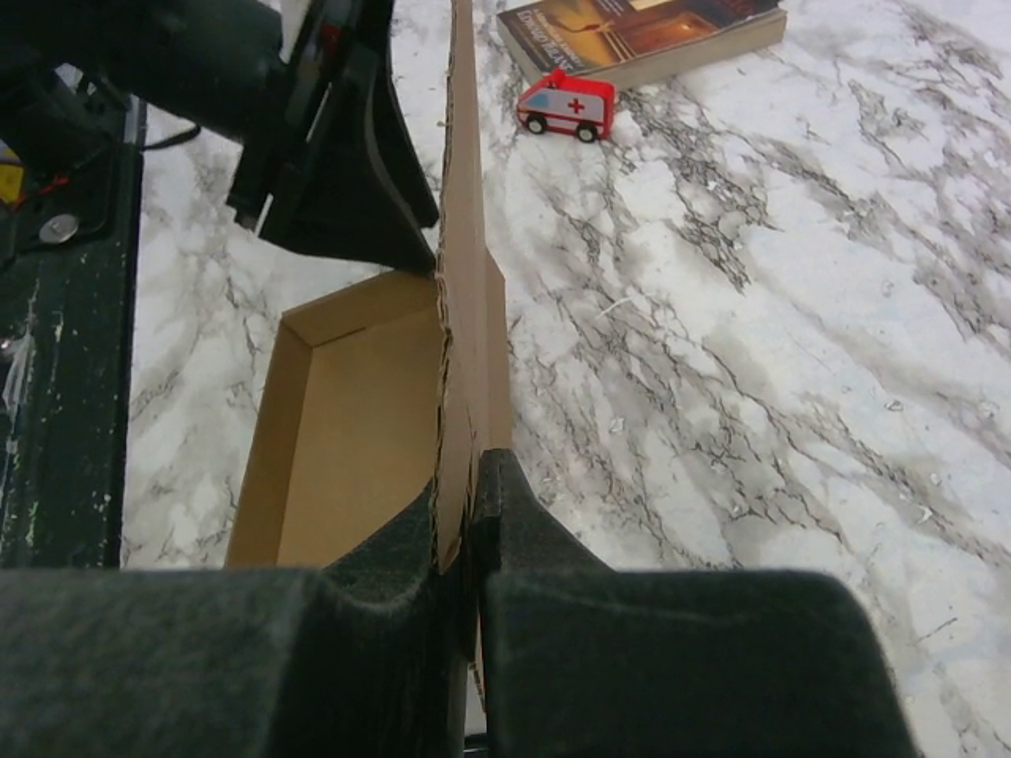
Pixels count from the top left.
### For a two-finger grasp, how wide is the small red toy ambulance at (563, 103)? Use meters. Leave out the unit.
0.04

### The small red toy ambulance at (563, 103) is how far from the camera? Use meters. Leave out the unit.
0.43

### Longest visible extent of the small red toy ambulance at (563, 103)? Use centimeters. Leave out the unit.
7

